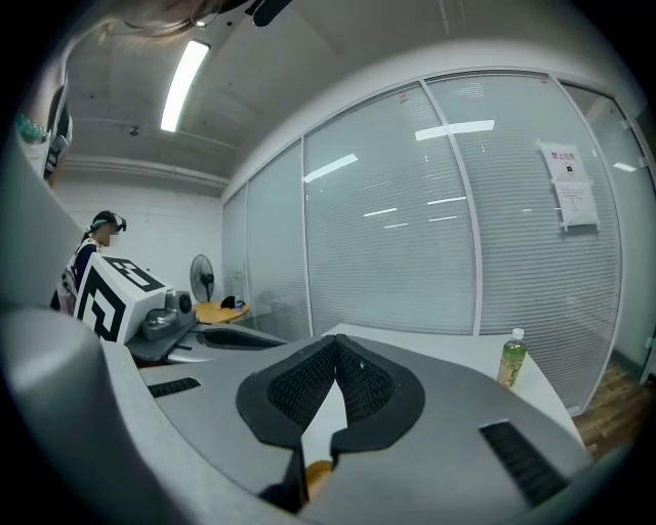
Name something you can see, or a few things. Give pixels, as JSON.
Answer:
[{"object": "bottle", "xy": [513, 362]}]

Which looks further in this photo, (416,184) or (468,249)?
(416,184)

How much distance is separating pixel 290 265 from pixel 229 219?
1.75 meters

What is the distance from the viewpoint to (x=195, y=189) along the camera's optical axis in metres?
2.15

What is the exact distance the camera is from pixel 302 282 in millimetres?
1205

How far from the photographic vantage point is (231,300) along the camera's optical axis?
150.1cm

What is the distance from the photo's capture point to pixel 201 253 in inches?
85.46

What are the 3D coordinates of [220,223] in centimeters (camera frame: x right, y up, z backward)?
(-207.4, 72.3, -245.9)

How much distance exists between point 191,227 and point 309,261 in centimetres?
250.4

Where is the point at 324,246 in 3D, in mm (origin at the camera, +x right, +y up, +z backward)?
(-60, 109, -1088)

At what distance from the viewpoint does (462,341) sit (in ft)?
1.80

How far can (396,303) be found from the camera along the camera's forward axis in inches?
31.98

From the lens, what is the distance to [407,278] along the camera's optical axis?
2.552ft

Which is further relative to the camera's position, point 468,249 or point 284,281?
point 284,281

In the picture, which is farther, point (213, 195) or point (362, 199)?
point (213, 195)

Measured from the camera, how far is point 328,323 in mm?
1075

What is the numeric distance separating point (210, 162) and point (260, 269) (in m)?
2.70

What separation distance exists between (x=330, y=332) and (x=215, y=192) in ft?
10.73
